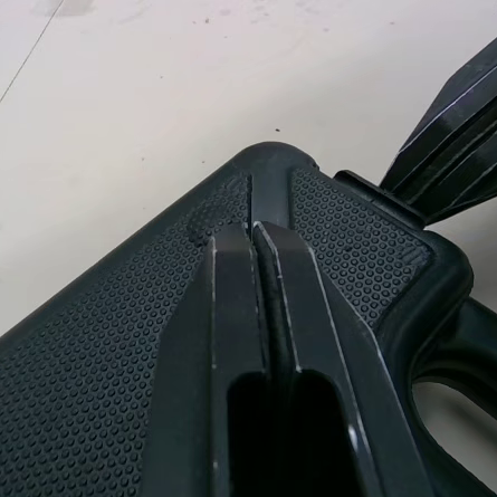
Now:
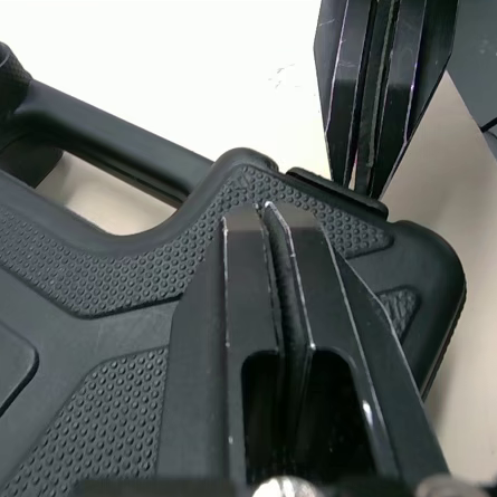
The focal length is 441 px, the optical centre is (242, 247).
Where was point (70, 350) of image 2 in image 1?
moved
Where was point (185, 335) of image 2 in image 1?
on the gripper
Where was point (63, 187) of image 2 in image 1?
hidden
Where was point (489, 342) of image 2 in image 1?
out of view
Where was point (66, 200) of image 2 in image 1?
hidden
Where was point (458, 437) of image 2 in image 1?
out of view
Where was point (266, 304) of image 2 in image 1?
on the gripper
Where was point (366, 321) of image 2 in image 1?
on the gripper
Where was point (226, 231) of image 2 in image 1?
on the gripper
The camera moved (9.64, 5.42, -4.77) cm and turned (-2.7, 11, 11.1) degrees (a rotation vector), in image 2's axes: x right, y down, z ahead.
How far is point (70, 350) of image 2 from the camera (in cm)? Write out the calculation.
In image 1: it moved, so can't triangulate
Estimated depth ~ 9.3 cm
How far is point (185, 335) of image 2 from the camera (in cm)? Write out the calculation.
In image 1: it moves with the camera, so can't triangulate
Estimated depth ~ 6.6 cm
